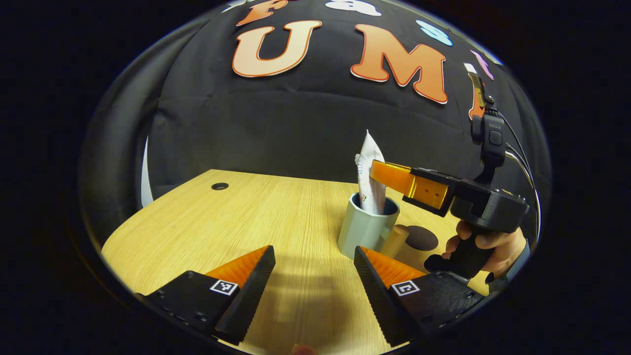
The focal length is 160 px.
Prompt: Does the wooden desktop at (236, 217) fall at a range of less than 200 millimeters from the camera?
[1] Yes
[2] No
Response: [2]

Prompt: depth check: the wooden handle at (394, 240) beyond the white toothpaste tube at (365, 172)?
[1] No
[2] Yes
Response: [1]

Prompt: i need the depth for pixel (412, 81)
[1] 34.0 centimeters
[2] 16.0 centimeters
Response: [1]

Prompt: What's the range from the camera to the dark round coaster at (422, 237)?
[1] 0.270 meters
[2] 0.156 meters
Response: [1]

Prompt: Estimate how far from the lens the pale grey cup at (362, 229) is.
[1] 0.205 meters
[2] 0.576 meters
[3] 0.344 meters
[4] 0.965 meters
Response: [1]

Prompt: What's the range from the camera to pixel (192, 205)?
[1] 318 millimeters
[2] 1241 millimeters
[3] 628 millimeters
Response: [1]

